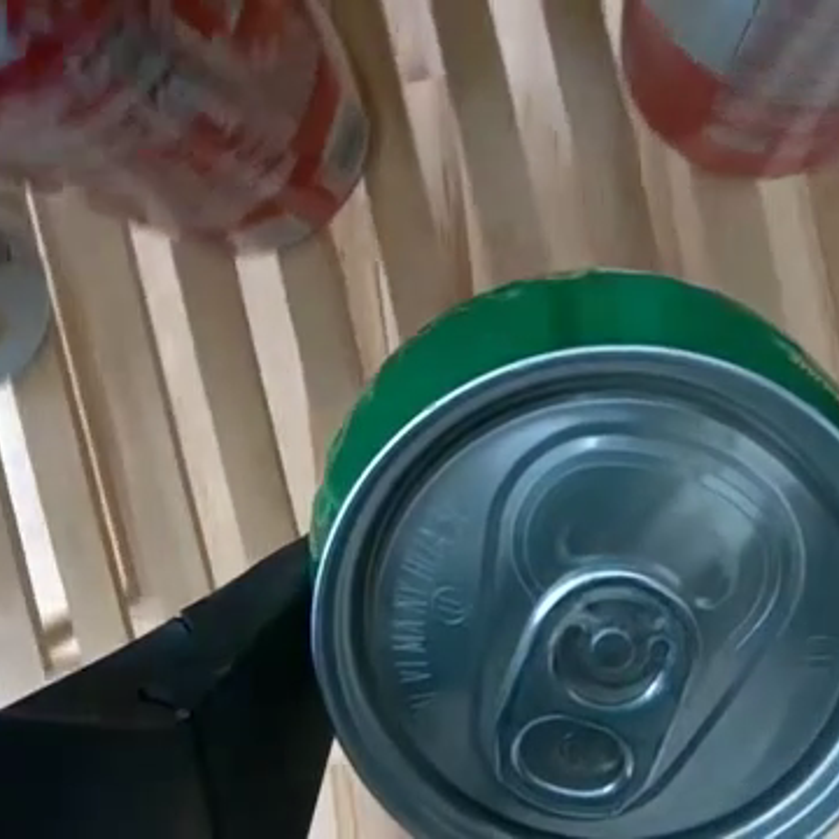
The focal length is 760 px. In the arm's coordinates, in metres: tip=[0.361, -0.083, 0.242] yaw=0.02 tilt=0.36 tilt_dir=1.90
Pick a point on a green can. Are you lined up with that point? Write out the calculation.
Green can: at (616, 609)
Going straight down, the gripper lands at: (585, 557)
Gap right in the picture ≈ 0.004 m
Gap up in the picture ≈ 0.001 m
Picture right, in the arm's axes = (cos(yaw), sin(yaw)) = (cos(0.02), sin(0.02)) = (1.000, 0.020)
Picture up, in the arm's axes = (-sin(yaw), cos(yaw)) = (-0.020, 1.000)
Move = gap right · picture right + gap up · picture up = 0.004 · (1.000, 0.020) + 0.001 · (-0.020, 1.000) = (0.004, 0.001) m
New position = tip + move = (0.361, -0.083) + (0.004, 0.001) = (0.365, -0.082) m
Length of the move = √(0.004² + 0.001²) = 0.004 m
Lined up (within 0.02 m)? 0.004 < 0.02, so yes
